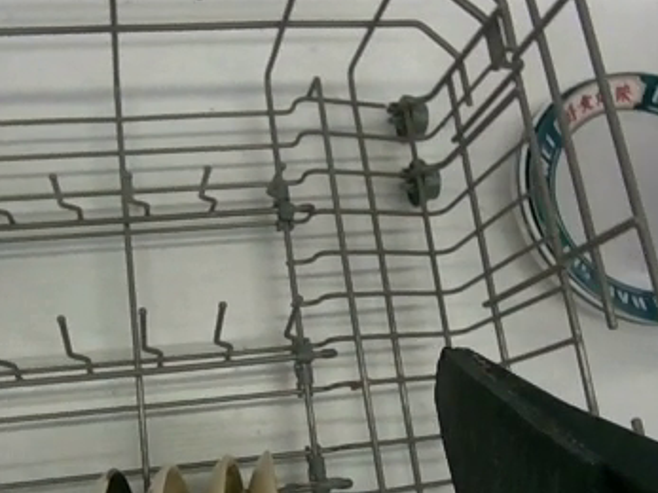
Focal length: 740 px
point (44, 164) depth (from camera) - 20.1 inches
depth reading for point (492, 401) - 4.7 inches
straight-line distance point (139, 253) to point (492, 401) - 16.6 inches
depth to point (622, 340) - 23.1 inches
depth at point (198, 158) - 21.2 inches
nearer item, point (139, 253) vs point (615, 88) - point (139, 253)
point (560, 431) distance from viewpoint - 3.9 inches
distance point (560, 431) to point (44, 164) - 18.8 inches
